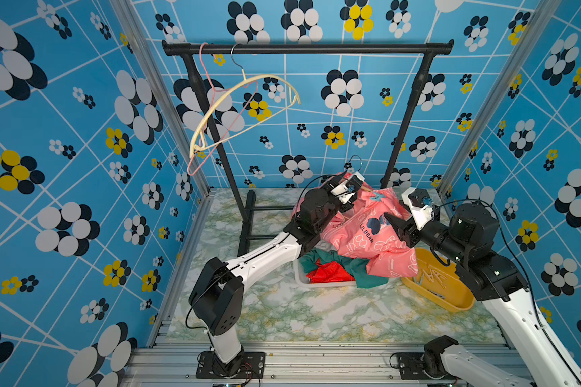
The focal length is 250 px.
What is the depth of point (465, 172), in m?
1.08
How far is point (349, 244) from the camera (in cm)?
72.2
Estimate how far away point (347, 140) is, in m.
1.06
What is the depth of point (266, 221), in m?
1.12
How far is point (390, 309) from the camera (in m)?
0.86
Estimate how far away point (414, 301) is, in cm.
87.8
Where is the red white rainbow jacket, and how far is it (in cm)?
(330, 272), 84.3 cm
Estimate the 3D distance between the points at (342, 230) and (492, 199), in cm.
61.6
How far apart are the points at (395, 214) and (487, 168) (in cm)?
60.9
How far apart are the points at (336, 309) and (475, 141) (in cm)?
87.4
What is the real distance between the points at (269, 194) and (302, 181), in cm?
17.6
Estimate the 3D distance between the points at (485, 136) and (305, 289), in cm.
91.5
